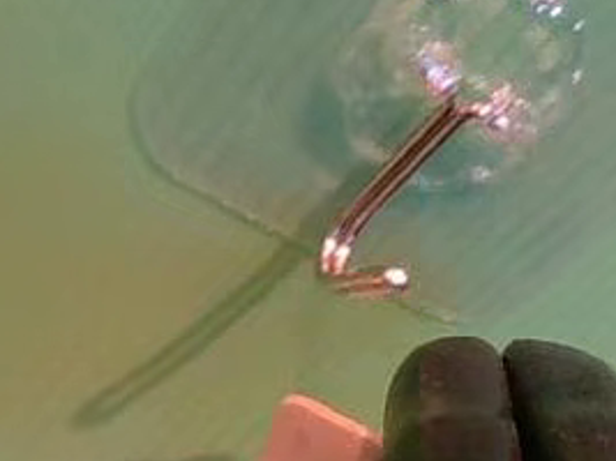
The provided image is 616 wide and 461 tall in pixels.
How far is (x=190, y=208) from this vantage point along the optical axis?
11.6 centimetres

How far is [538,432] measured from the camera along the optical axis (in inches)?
3.10

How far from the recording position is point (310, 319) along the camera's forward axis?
0.128 meters

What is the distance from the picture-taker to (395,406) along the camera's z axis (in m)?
0.097

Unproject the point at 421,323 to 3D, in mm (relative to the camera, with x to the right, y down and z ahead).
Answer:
(16, 13, 130)

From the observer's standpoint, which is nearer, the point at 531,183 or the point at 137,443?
the point at 531,183

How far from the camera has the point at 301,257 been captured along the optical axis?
12.2 cm

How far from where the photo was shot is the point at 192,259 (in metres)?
0.121

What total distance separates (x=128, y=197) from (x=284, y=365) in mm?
35

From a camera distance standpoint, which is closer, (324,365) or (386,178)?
(386,178)

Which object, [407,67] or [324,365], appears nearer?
[407,67]

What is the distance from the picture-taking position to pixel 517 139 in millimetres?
111

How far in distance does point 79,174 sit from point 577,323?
7.1 centimetres

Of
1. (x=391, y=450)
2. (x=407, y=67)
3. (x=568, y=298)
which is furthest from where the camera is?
(x=568, y=298)

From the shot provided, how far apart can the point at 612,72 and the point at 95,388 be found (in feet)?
0.269

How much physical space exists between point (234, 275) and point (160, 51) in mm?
32

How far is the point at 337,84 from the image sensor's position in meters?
0.106

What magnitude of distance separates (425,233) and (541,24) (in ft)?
0.102

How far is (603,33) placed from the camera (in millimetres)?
102

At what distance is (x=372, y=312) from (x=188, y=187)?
31mm

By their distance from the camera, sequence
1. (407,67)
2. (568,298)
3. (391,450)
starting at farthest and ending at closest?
1. (568,298)
2. (407,67)
3. (391,450)

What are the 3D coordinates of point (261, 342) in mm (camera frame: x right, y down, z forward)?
(-6, 16, 131)

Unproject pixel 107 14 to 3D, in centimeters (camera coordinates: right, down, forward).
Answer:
(-2.0, -2.2, 10.1)
